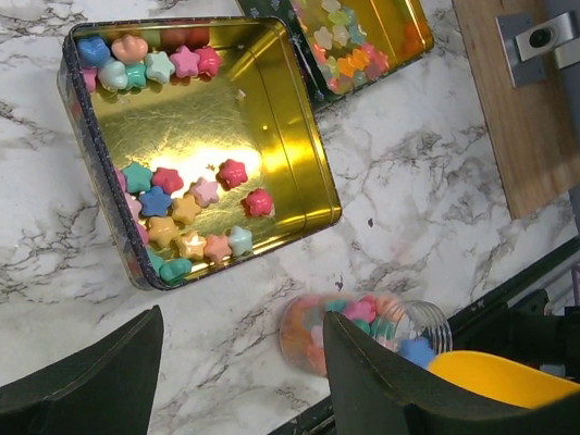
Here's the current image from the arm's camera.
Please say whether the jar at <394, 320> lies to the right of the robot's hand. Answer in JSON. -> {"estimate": true}
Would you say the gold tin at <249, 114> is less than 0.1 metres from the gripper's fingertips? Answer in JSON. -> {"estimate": false}
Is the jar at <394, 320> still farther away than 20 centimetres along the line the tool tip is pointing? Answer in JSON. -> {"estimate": false}
